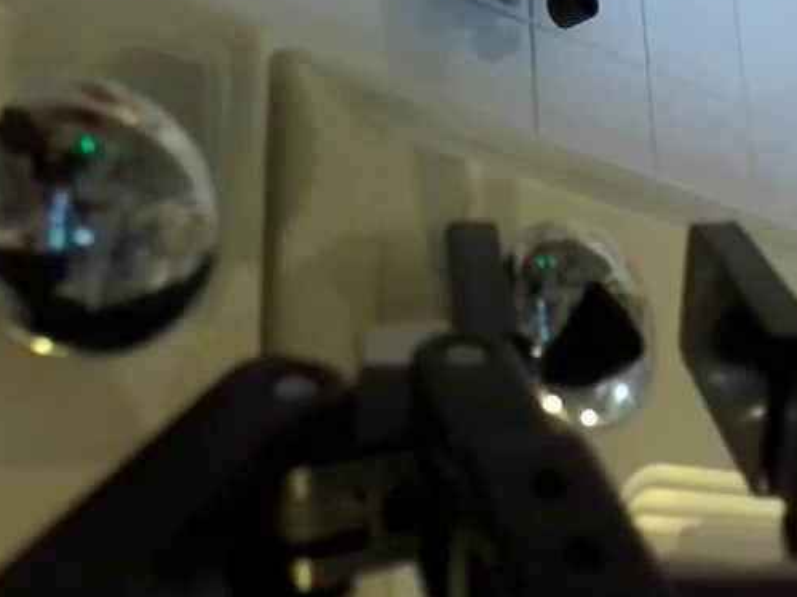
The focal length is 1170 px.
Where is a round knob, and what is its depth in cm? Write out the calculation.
Position in the image: (79, 195)
Edge pixels: (78, 80), (78, 351)
Size in the image = 351 - 80 = 271 px
Actual size ≈ 3.0 cm
Distance from the camera = focal length · actual size / size in the image = 1170 · 3.0 / 271 = 13.0 cm
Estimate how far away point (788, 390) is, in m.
0.134
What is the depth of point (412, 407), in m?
0.124
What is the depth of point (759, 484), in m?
0.142
